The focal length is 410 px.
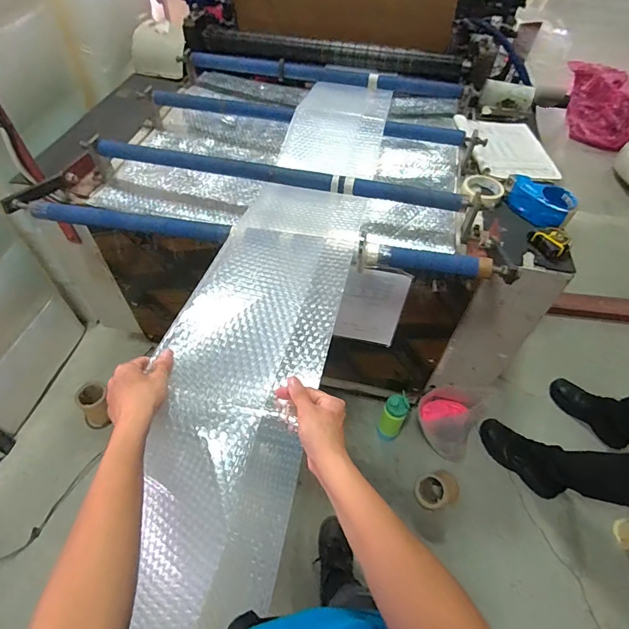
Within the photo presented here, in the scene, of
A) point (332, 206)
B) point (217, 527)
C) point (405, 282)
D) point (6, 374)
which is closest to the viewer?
point (217, 527)

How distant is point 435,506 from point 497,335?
0.527 metres

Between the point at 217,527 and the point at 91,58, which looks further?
the point at 91,58

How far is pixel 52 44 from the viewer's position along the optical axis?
1226 millimetres

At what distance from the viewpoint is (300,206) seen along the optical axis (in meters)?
0.826

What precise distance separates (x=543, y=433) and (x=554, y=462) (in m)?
0.415

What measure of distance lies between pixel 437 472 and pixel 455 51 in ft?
4.400

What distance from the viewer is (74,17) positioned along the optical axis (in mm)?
1268

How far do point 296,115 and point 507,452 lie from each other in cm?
119.8

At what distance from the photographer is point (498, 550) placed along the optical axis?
3.860 ft

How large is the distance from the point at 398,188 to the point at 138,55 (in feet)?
3.405

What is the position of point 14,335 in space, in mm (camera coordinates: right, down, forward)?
(-964, 68, 1304)

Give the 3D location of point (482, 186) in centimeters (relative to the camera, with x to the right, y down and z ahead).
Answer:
(41.3, -31.6, 99.8)

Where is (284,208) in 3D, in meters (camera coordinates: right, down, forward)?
(-0.060, -0.215, 0.817)

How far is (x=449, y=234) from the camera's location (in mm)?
883

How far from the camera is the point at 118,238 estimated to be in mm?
1053

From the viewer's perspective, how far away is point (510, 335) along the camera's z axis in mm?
1021

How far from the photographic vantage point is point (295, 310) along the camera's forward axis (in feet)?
2.010

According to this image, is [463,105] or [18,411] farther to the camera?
[18,411]

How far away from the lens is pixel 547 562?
3.881 ft

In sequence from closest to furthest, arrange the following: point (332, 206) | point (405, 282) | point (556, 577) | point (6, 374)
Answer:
point (332, 206)
point (405, 282)
point (556, 577)
point (6, 374)

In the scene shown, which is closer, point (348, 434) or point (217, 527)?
point (217, 527)

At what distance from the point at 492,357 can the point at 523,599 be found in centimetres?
67.9
